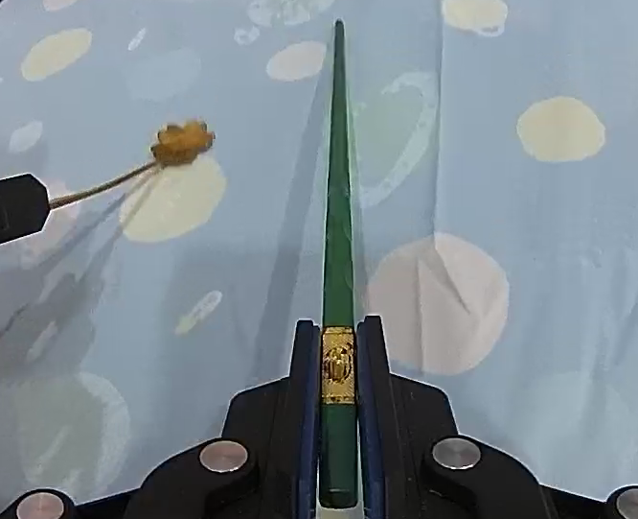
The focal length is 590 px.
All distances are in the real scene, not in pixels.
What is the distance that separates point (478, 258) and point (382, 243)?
3.3 cm

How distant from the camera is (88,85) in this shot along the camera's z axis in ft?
0.992

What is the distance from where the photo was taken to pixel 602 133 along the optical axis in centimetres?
20.2

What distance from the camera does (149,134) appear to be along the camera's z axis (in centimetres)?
26.3

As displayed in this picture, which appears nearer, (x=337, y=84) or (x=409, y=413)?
(x=409, y=413)

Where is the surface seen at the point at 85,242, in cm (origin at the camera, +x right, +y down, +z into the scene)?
(-9.7, -0.6, 23.4)

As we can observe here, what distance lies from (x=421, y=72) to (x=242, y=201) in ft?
0.313

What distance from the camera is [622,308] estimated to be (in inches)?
6.47

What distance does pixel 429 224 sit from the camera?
0.200m

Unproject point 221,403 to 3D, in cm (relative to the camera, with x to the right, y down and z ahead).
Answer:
(-3.0, 4.5, 17.9)

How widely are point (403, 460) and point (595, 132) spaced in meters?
0.171

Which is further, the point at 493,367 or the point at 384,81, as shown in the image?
the point at 384,81

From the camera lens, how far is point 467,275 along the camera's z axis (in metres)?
0.185

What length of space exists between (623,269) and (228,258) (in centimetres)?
13.5

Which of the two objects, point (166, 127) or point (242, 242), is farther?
point (166, 127)

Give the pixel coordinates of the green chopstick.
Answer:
[338,182]

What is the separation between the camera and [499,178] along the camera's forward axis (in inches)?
7.98

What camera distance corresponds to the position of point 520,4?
25.8 cm
